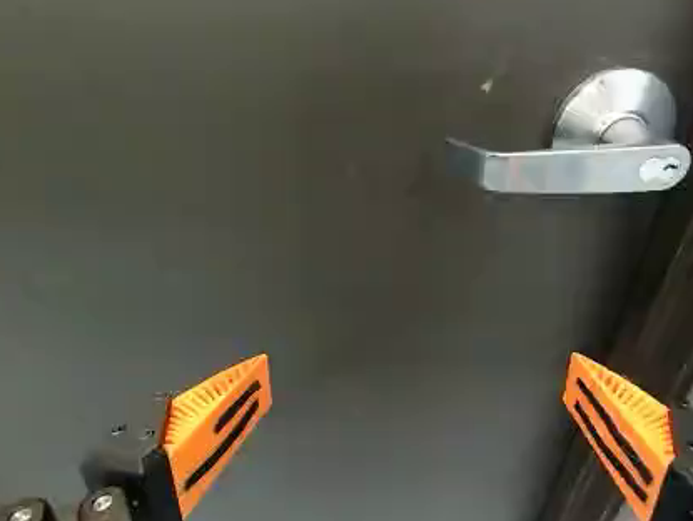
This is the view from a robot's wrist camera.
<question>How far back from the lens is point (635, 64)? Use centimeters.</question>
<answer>24.3 centimeters or so.</answer>
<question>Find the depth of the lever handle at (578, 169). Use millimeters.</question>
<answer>Roughly 214 millimeters from the viewpoint.</answer>
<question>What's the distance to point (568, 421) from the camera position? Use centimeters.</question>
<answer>Close to 42.5 centimeters.</answer>
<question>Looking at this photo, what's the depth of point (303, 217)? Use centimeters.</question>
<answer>Close to 31.9 centimeters.</answer>
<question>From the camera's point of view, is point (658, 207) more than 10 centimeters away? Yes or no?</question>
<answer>yes</answer>
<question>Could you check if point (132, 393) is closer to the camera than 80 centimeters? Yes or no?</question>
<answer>yes</answer>
